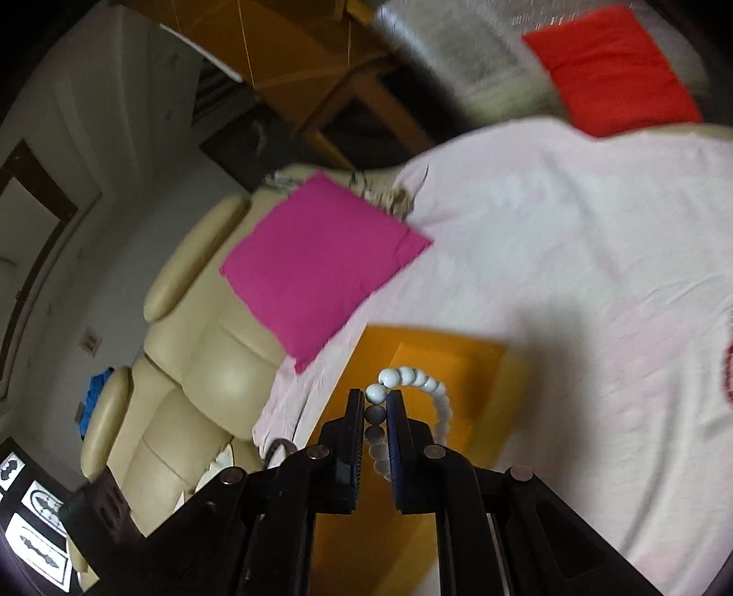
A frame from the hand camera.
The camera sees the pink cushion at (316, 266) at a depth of 22.3 inches.
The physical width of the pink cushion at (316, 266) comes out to 14.4 inches.
